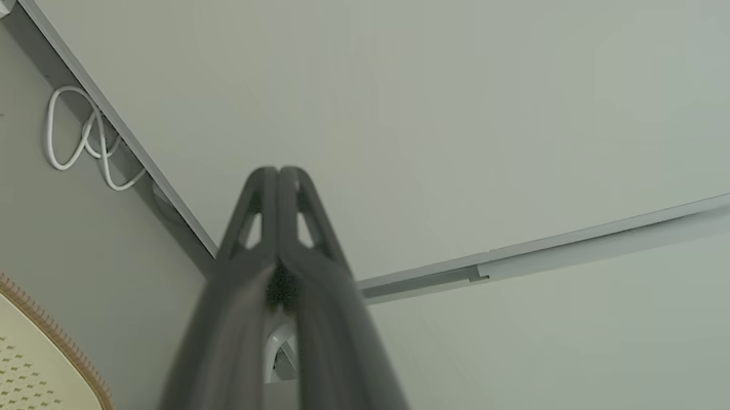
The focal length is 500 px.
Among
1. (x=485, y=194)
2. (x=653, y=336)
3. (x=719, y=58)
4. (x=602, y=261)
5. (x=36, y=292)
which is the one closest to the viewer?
(x=36, y=292)

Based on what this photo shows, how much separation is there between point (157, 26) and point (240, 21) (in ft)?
0.378

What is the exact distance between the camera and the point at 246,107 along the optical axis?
0.703 m

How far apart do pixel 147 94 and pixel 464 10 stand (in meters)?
0.454

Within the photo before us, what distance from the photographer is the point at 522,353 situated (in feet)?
3.538

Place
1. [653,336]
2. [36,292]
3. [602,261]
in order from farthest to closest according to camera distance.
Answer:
[653,336], [602,261], [36,292]

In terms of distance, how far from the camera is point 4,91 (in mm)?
598

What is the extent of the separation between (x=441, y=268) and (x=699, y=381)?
61.4 centimetres

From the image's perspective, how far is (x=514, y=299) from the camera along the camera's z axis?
0.978 metres

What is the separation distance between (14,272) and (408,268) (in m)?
0.622

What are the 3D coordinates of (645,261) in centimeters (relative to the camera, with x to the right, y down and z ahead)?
(46.1, 9.1, 90.9)

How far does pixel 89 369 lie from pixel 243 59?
1.372 ft

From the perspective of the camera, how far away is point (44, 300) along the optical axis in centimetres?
59.6

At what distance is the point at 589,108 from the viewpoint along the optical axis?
0.718m

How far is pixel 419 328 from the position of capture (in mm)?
1039

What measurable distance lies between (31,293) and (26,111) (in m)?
0.254

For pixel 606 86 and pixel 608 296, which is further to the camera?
pixel 608 296

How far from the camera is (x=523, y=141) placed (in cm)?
75.4

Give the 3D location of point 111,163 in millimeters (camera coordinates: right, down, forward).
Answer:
(-420, -66, 777)

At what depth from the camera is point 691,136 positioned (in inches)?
29.62

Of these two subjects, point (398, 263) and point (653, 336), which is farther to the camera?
point (653, 336)

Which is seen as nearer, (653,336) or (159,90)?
(159,90)

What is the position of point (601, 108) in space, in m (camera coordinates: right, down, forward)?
(0.320, -0.134, 0.718)
